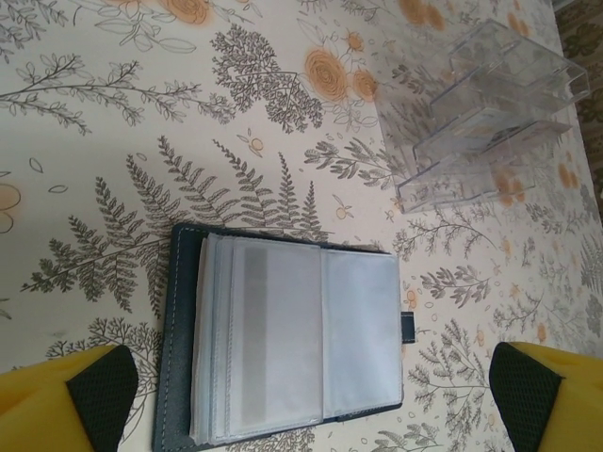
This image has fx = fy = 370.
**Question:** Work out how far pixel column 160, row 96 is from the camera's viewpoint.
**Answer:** Pixel column 160, row 96 sits about 7.5 inches away.

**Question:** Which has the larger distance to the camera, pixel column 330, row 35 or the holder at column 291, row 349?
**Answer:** I'd go with pixel column 330, row 35.

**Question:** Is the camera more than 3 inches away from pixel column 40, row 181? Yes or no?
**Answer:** Yes

